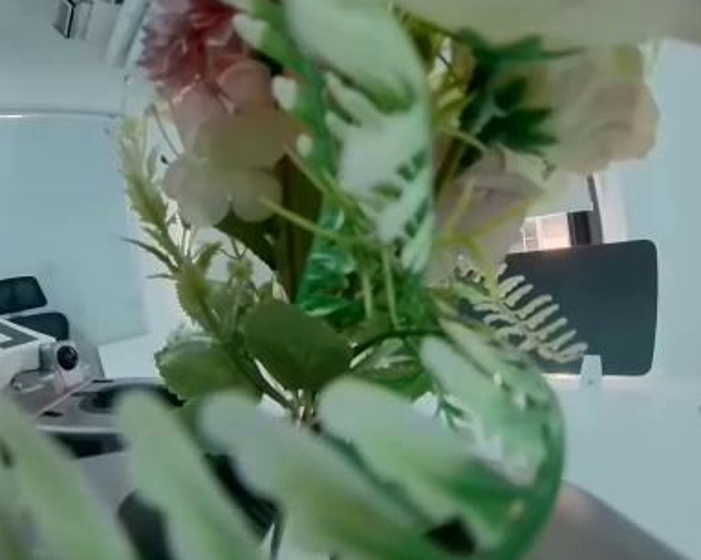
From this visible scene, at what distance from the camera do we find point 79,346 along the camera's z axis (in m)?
1.17

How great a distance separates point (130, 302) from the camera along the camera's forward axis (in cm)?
144.6

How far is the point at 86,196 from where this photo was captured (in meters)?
1.24

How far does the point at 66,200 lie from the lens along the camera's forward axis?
1.14 metres

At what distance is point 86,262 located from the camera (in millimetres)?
1244

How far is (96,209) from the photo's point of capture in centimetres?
128.7

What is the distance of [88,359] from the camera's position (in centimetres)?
120.2

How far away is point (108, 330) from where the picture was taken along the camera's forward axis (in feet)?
4.34

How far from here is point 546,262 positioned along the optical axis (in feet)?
1.46
